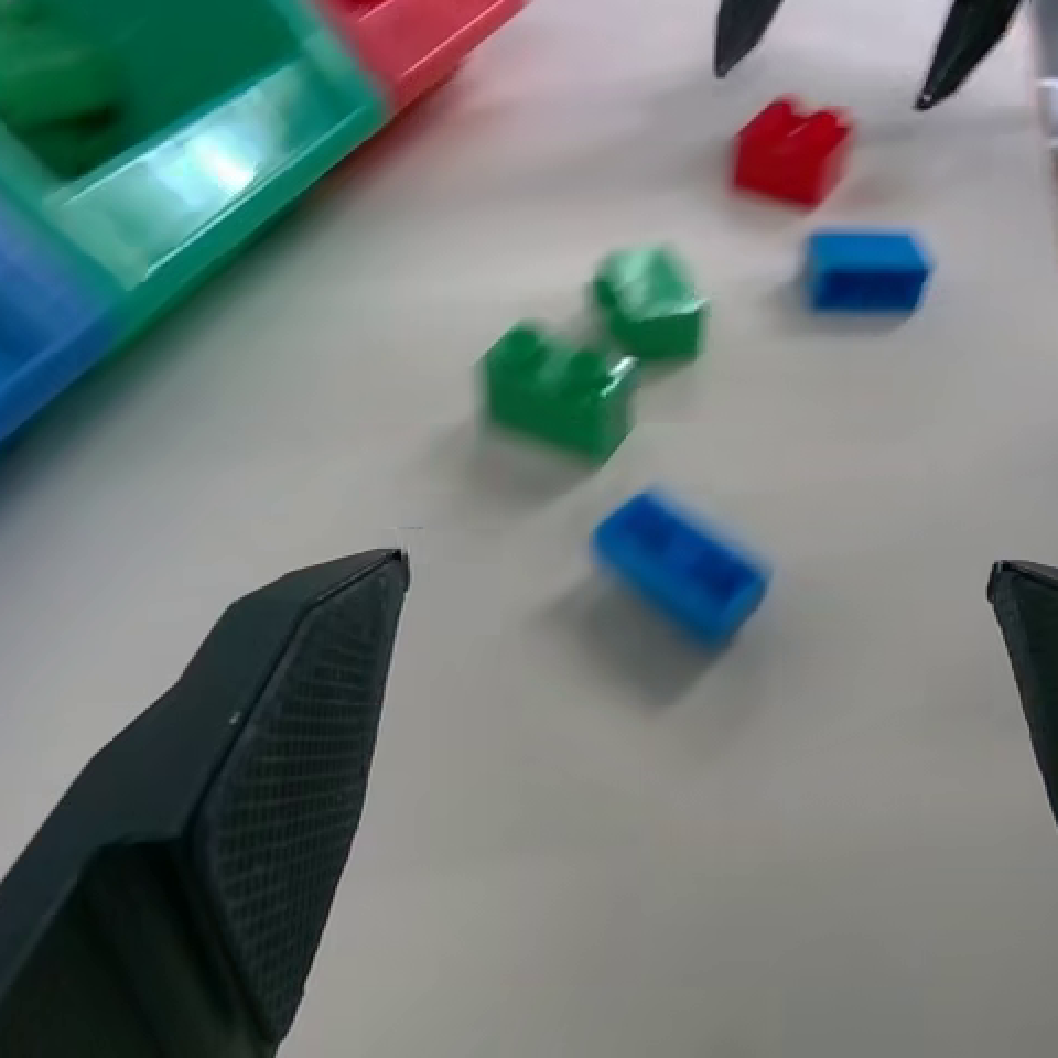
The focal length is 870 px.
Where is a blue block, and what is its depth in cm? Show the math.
Location: (682, 565)
Edge pixels: (613, 511), (749, 618)
Size in pixels = √((749 - 613)² + (618 - 511)²) = 173 px
True size ≈ 3.5 cm
Depth = focal length · true size / size in pixels = 870 · 3.5 / 173 = 17.6 cm
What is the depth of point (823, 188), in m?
0.290
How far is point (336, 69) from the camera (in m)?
0.245
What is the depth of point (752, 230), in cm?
28.0
